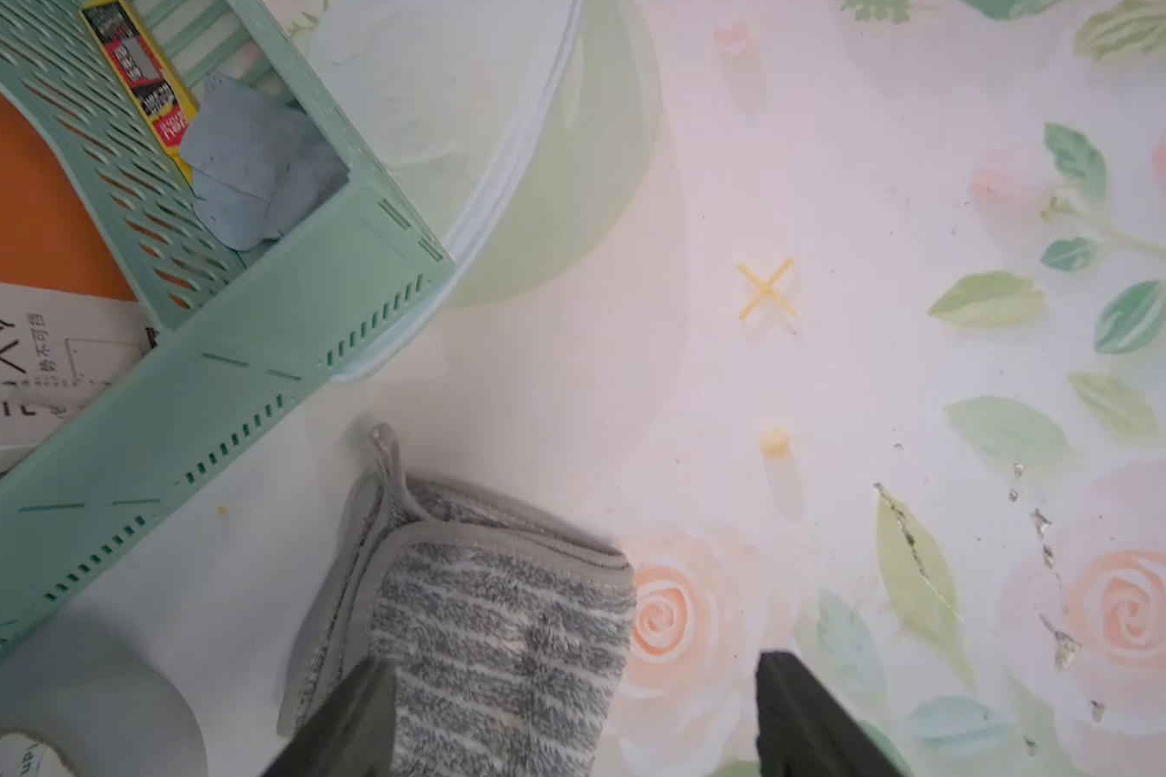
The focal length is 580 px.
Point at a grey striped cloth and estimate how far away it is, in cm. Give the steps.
Pixel: (501, 616)
Opposite edges: (317, 595), (611, 699)
Span in pixels = sqrt((611 - 317)^2 + (699 - 595)^2) = 312 px
True span: about 13.1 cm
Depth = focal length * true span / span in pixels = 580 * 13.1 / 312 = 24.4 cm
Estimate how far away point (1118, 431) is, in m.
0.224
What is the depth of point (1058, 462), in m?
0.225
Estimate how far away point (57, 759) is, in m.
0.248
